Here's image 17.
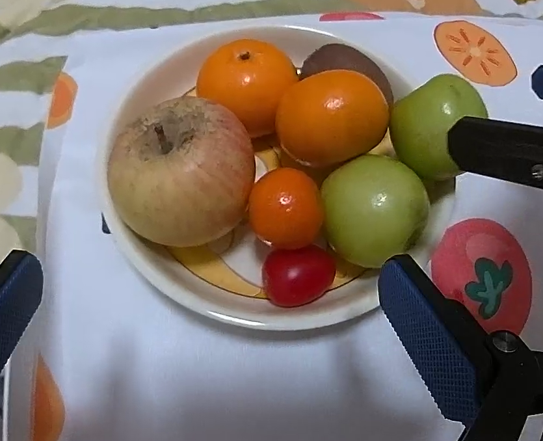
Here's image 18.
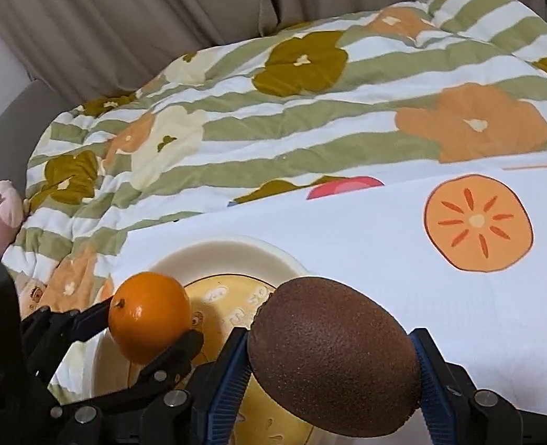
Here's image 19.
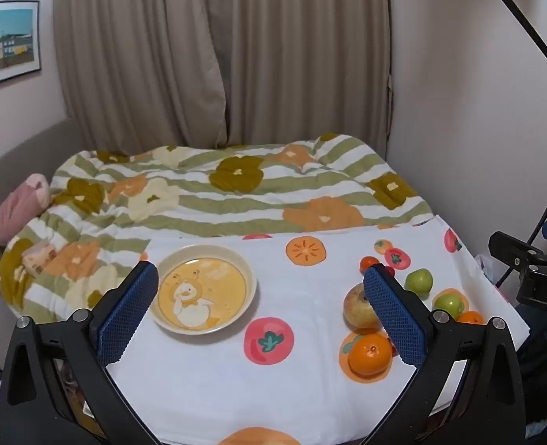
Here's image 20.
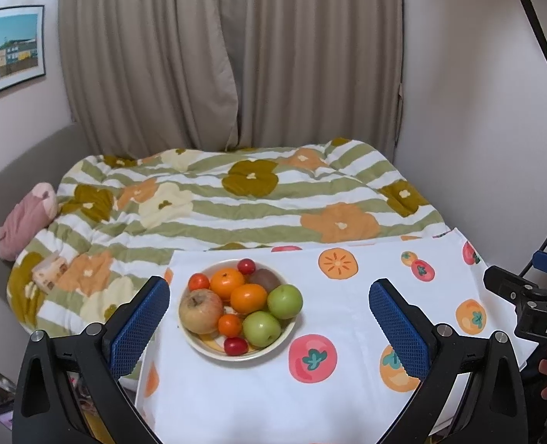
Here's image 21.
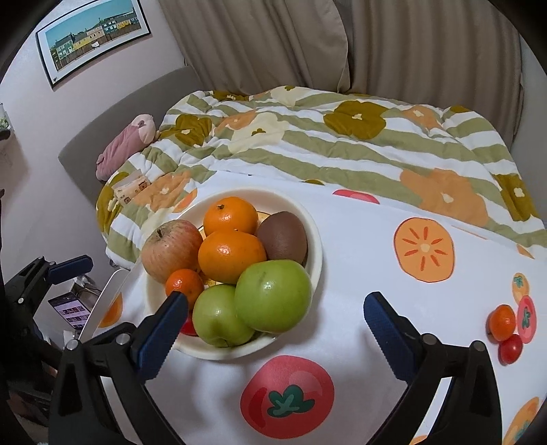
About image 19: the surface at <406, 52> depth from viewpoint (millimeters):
953
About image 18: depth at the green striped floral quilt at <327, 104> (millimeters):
639
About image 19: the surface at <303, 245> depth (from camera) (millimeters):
508
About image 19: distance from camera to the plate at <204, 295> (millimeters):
402
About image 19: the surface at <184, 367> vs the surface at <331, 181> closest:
surface at <184, 367>
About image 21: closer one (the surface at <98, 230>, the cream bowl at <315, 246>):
cream bowl at <315, 246>
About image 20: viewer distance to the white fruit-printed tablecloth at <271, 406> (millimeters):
259
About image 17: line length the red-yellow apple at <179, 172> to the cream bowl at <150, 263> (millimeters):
47
